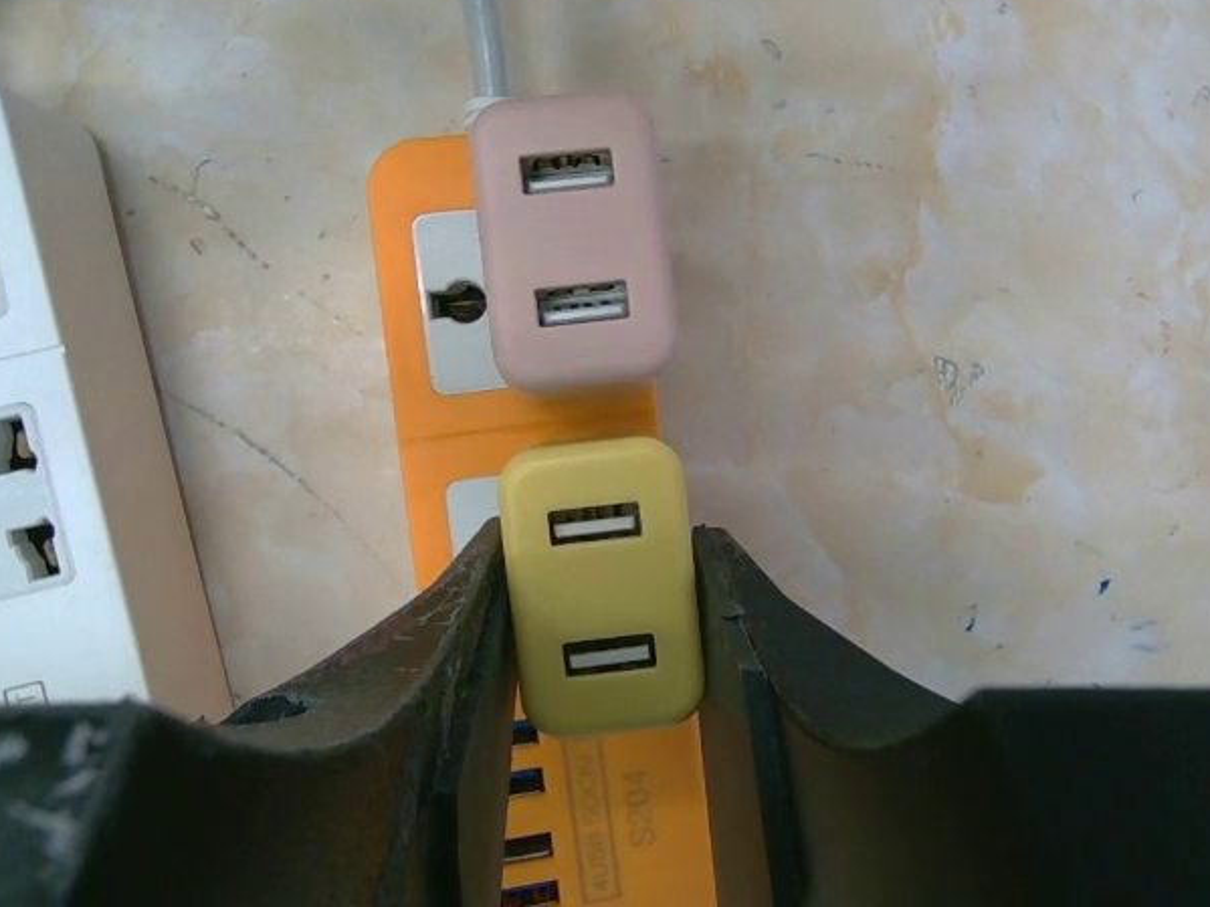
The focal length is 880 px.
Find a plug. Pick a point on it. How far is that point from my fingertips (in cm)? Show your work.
Where the fingertips would meet: pixel (617, 549), depth: about 14.9 cm
Plug: pixel (566, 150), depth: about 11.8 cm
Forward = object depth - fingertip depth = 11.8 - 14.9 = -3.1 cm
Right of the fingertips: about -0.6 cm
Down from the fingertips: about -5.8 cm
Total distance = sqrt(forward^2 + right^2 + down^2) = sqrt((-3.1)^2 + (-0.6)^2 + (-5.8)^2) = 6.6 cm
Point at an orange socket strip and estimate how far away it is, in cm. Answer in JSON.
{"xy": [607, 794], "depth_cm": 16.4}
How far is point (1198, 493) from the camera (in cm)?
21.0
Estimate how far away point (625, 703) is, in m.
0.117
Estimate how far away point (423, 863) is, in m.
0.073
